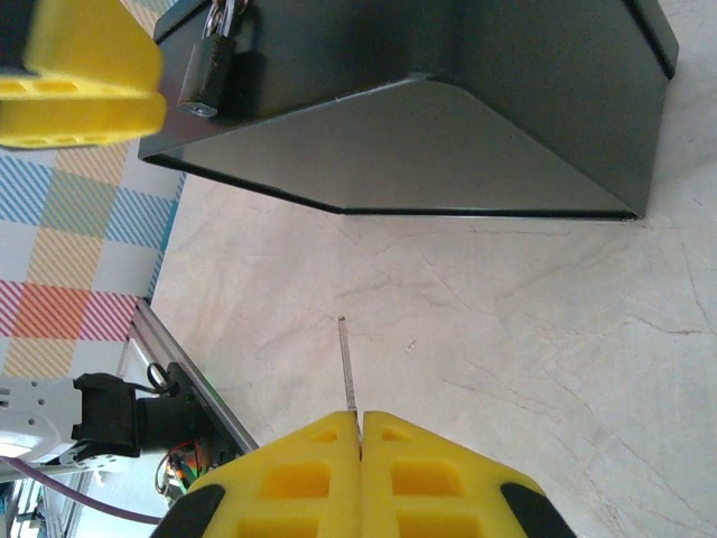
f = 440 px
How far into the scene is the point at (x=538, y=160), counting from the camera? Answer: 155 millimetres
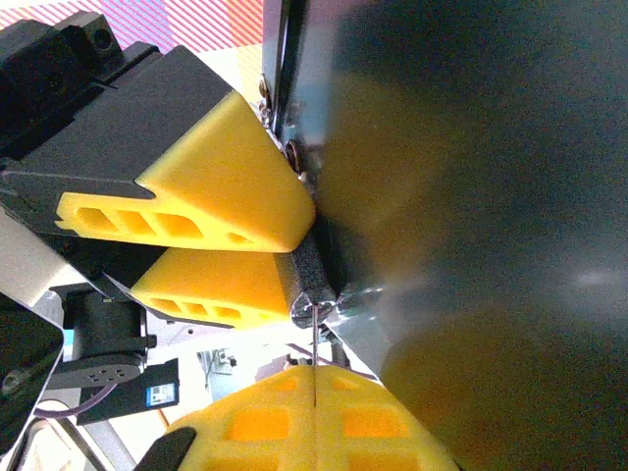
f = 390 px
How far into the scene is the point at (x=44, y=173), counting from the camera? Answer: 87 millimetres
